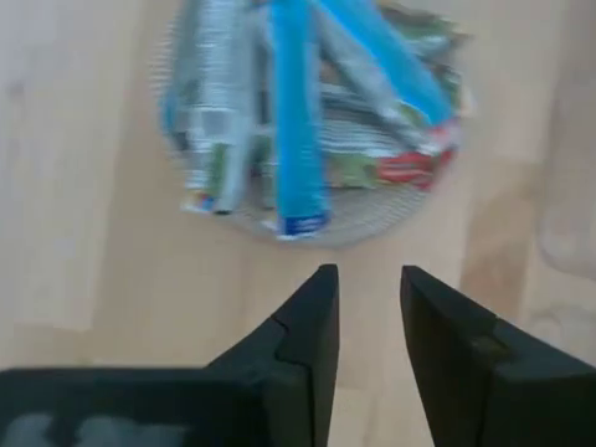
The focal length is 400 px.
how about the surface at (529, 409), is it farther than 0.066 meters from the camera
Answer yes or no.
No
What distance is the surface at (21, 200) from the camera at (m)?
Estimated at 0.261 meters.
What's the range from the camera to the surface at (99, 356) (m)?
Close to 0.264 meters.
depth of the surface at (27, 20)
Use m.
It's about 0.259 meters away.
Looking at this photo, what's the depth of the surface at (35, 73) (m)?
Approximately 0.260 meters.
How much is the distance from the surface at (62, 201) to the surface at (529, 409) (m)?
It comes to 0.279 meters.
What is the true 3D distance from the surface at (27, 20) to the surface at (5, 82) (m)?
Looks like 0.041 meters.
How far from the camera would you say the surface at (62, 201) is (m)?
About 0.262 meters.
